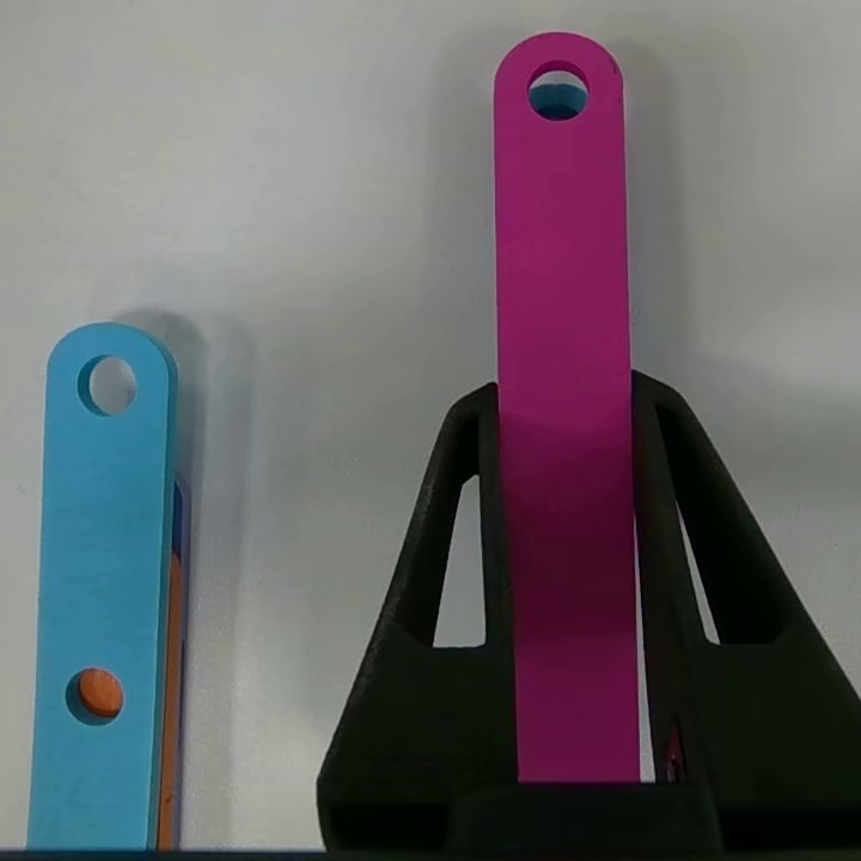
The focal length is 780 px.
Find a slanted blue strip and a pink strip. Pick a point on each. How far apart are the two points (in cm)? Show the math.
Slanted blue strip: pixel (105, 521), depth: about 12.3 cm
Pink strip: pixel (562, 229), depth: about 11.4 cm
Offset across the image: about 8.4 cm
Depth offset = 12.3 - 11.4 = 0.9 cm
Straight-line distance = sqrt(offset across the image^2 + depth offset^2) = sqrt(8.4^2 + 0.9^2) = 8.4 cm
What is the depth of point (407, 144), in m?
0.131
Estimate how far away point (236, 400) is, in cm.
13.3
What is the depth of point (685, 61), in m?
0.129
